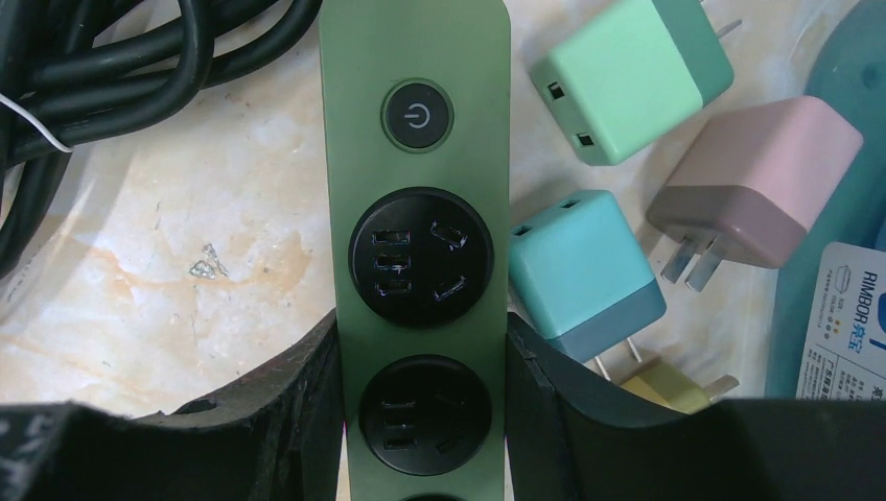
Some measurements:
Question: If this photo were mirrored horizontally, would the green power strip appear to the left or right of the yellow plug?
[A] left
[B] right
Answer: [B] right

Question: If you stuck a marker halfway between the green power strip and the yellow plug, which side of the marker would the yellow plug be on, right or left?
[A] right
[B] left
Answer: [A] right

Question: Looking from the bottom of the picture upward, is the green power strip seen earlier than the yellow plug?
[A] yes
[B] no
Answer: [B] no

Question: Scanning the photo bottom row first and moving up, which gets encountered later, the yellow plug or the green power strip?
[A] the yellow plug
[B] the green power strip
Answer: [B] the green power strip

